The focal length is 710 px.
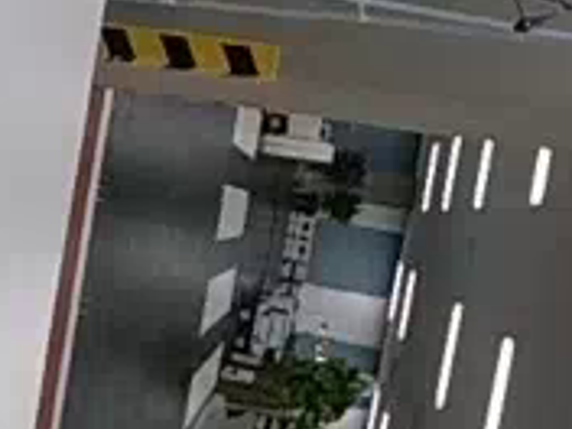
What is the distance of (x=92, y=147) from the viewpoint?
2954 millimetres

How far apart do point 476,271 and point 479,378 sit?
1423mm

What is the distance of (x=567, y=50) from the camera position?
197.7 cm

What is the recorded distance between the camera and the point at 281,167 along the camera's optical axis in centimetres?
1148.2

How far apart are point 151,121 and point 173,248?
1334mm

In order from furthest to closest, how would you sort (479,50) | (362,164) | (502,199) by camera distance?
1. (362,164)
2. (502,199)
3. (479,50)

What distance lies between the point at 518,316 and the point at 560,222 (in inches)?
39.96

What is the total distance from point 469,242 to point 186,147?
15.851ft

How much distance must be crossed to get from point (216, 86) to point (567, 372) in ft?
11.912

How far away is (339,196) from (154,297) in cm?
978.3

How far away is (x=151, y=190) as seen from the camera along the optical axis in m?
4.138

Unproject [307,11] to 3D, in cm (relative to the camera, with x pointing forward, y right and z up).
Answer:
(199.0, 5.1, 56.3)

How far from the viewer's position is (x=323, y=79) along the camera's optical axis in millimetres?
2052

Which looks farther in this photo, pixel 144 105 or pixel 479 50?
pixel 144 105

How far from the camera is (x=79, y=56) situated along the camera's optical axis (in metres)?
0.532

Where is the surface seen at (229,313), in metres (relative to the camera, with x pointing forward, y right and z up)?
(8.508, -0.709, -1.200)

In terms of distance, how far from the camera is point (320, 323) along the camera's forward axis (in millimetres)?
14195

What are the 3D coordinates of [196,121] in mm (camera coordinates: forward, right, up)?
(5072, -657, 670)

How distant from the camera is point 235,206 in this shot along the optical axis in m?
7.487

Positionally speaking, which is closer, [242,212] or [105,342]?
[105,342]

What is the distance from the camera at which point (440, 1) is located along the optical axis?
6.582ft

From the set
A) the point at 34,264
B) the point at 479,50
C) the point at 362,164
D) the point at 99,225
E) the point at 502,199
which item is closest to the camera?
the point at 34,264

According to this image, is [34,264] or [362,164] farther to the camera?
[362,164]
